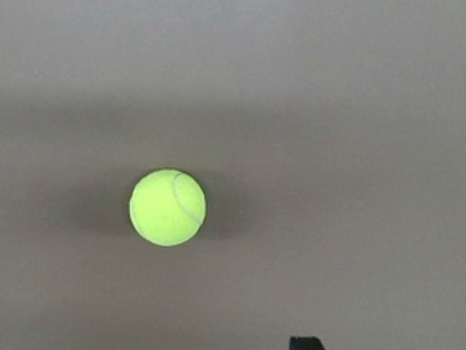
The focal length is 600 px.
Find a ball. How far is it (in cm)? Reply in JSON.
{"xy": [166, 200], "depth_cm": 47.2}
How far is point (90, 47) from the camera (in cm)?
52.1
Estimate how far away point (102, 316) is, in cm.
57.3
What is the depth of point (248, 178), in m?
0.542
